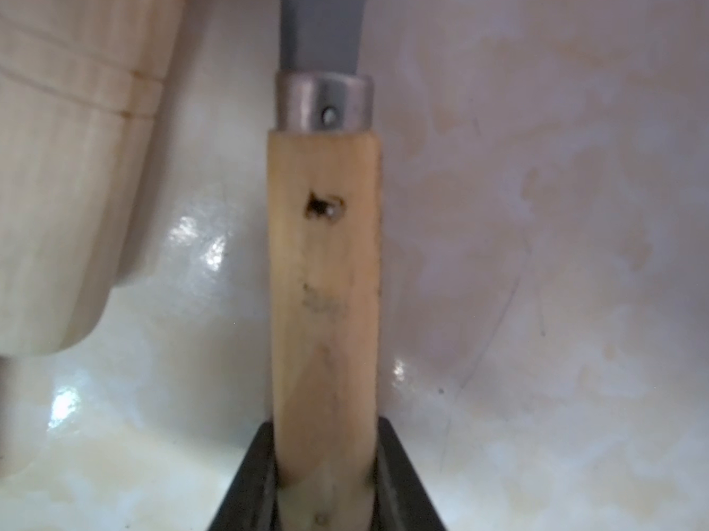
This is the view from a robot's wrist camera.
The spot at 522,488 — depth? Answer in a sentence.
The depth is 4.2 inches.
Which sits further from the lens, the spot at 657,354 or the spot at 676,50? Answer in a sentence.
The spot at 657,354 is further away.
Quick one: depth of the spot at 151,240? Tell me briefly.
About 3.0 inches from the camera.
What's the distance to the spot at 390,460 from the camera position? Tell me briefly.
Approximately 3.2 inches.
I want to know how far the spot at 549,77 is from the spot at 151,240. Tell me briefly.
Roughly 3.5 inches in a straight line.
